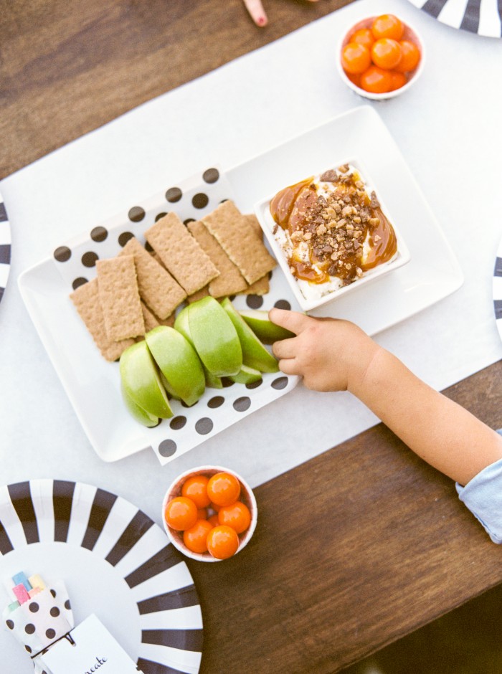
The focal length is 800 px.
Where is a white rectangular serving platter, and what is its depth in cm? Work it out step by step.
Location: (244, 192)
Opposite edges: (62, 382), (417, 185)
Size in pixels = √((417 − 62)² + (382 − 185)²) = 406 px
Physical size ≈ 31.7 cm
Depth = focal length × physical size / size in pixels = 800 × 31.7 / 406 = 62.5 cm
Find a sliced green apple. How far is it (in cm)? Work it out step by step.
Location: (187, 335)
Opposite edges: (178, 313), (216, 388)
Size in pixels = √((216 − 178)² + (388 − 313)²) = 84 px
Physical size ≈ 6.4 cm
Depth = focal length × physical size / size in pixels = 800 × 6.4 / 84 = 61.0 cm
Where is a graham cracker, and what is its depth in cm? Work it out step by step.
Location: (120, 297)
Opposite edges: (113, 257), (125, 338)
Size in pixels = √((125 − 113)² + (338 − 257)²) = 82 px
Physical size ≈ 6.2 cm
Depth = focal length × physical size / size in pixels = 800 × 6.2 / 82 = 60.5 cm
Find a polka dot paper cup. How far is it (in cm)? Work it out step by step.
Location: (242, 497)
Opposite edges: (163, 527), (253, 494)
Size in pixels = √((253 − 163)² + (527 − 494)²) = 96 px
Physical size ≈ 7.2 cm
Depth = focal length × physical size / size in pixels = 800 × 7.2 / 96 = 60.0 cm
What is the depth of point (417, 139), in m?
0.655
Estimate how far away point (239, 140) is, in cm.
64.8
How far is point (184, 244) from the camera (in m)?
0.618
